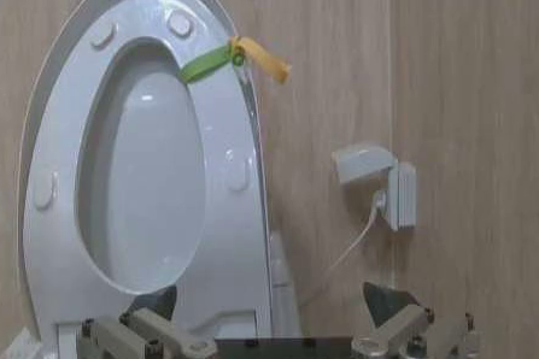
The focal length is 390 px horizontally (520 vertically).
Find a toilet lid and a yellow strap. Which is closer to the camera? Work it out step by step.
Toilet lid: at (141, 194), depth: about 64.8 cm
Yellow strap: at (279, 69), depth: about 58.0 cm
Comparison: 58.0 < 64.8
Closer to the camera: yellow strap
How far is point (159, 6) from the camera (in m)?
0.638
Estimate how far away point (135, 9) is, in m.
0.642
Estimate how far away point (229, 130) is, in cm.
58.6
